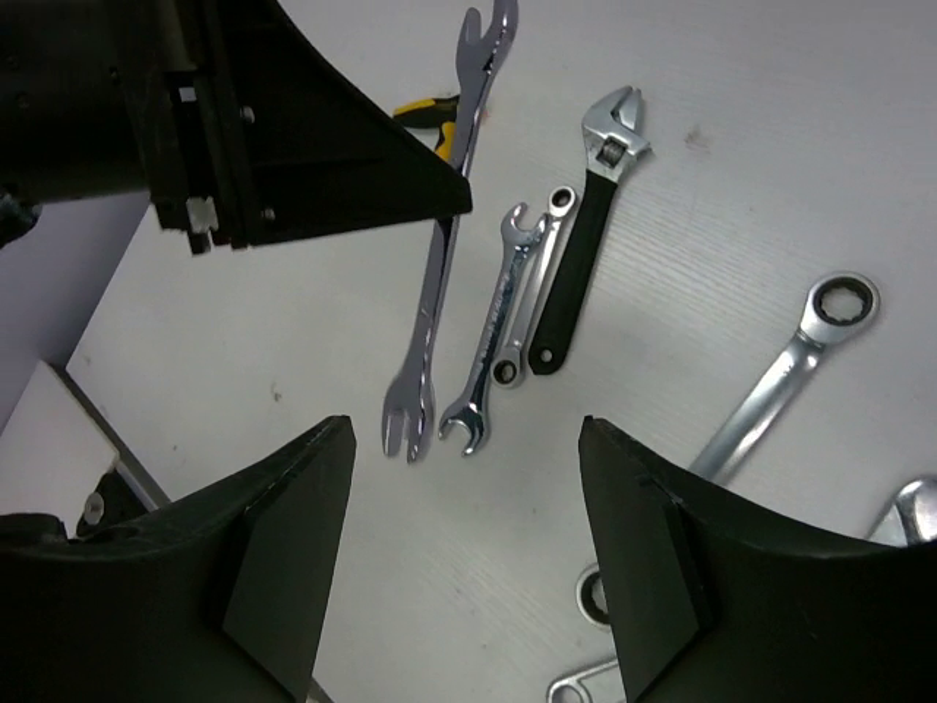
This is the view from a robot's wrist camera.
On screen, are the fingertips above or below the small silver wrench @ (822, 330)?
below
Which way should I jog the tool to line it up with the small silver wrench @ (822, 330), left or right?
right
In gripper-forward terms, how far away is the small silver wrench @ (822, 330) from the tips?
roughly 117 millimetres
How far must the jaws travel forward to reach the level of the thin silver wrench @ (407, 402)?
roughly 156 millimetres
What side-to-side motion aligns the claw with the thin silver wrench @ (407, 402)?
40 millimetres left
